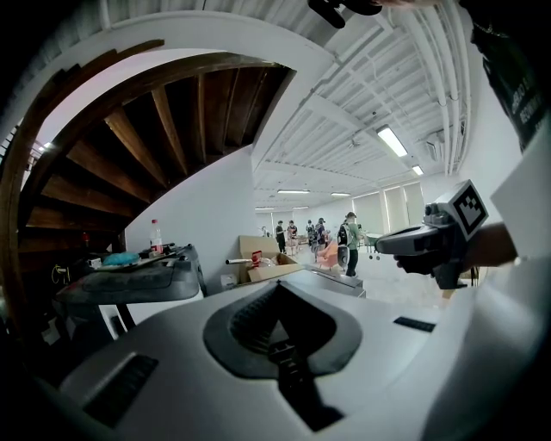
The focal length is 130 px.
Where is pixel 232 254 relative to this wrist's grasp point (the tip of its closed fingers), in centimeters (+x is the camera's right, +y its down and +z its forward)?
(-58.1, 42.5, 157.2)

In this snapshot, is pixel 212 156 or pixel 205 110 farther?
pixel 212 156

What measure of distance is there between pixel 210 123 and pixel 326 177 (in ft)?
11.381

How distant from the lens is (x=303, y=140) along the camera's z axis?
6.574ft

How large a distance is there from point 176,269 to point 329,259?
12.255ft

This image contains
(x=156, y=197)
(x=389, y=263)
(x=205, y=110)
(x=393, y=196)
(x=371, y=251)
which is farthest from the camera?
(x=393, y=196)

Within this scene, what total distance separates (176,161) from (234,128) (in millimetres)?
767

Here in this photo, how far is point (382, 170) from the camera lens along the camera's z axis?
311.9cm

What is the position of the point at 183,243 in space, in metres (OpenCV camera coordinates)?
(-1.114, 0.296, 1.398)

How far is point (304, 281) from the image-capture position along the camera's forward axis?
30.13 inches

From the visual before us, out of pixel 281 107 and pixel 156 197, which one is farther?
pixel 156 197

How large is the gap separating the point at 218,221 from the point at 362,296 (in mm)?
1650

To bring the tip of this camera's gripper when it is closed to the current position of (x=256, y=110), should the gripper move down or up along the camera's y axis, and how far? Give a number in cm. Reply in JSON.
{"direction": "up", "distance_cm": 131.2}

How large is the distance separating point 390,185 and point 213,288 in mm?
6602

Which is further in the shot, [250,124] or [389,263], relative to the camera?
[389,263]

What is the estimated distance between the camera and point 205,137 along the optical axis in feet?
3.909

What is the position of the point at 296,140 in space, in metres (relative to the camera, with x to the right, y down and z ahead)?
(0.380, -1.337, 1.986)

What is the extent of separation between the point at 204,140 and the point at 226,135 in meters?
0.421

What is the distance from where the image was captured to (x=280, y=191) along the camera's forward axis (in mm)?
4242

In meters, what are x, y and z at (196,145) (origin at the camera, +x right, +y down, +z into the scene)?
(-0.794, -0.755, 1.110)

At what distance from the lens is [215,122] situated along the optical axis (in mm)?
1016

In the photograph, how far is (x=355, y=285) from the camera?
590 millimetres

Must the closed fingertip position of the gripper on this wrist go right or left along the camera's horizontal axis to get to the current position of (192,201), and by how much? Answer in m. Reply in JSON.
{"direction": "left", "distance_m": 1.040}

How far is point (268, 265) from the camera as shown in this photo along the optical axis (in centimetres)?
118.8

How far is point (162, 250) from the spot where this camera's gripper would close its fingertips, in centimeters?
80.5

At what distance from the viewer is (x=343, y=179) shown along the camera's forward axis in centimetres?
393.9

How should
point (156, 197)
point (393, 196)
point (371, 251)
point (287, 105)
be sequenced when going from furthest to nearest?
1. point (393, 196)
2. point (371, 251)
3. point (156, 197)
4. point (287, 105)
